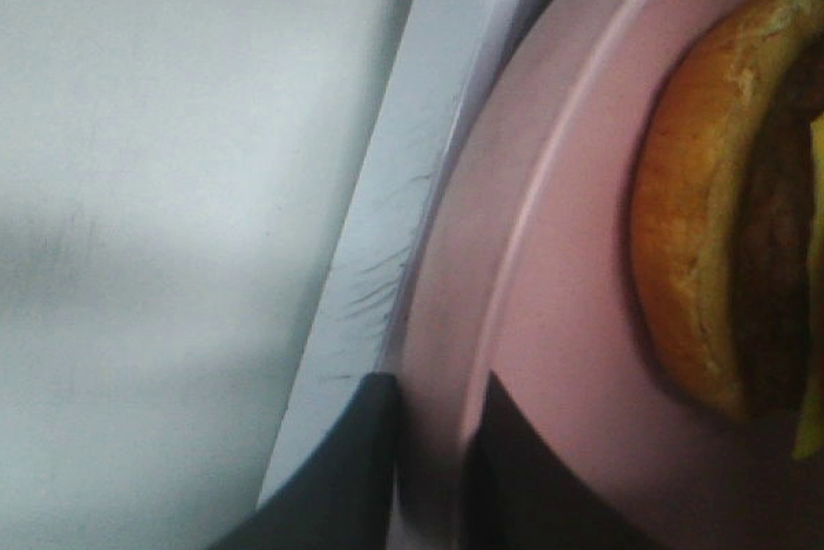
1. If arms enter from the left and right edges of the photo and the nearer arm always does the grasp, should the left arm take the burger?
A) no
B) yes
A
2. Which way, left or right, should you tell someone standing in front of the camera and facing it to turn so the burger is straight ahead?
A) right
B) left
B
